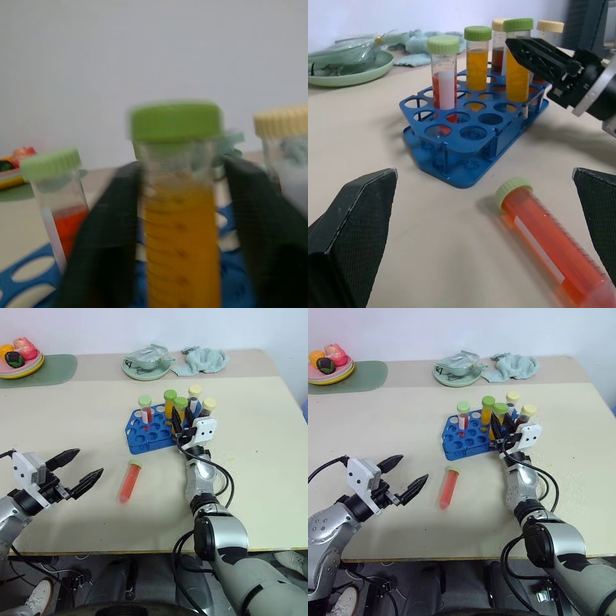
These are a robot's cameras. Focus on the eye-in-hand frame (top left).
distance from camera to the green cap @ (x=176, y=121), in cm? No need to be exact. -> That's 8 cm.
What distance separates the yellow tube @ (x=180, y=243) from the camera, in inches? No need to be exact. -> The camera is 3 in from the yellow tube @ (x=180, y=243).
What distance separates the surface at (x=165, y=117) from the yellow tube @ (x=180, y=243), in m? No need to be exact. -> About 0.04 m apart.
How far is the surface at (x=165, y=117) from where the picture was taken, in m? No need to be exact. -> 0.08 m.
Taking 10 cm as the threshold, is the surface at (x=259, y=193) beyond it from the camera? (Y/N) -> N
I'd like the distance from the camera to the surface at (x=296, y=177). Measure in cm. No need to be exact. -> 12 cm from the camera.
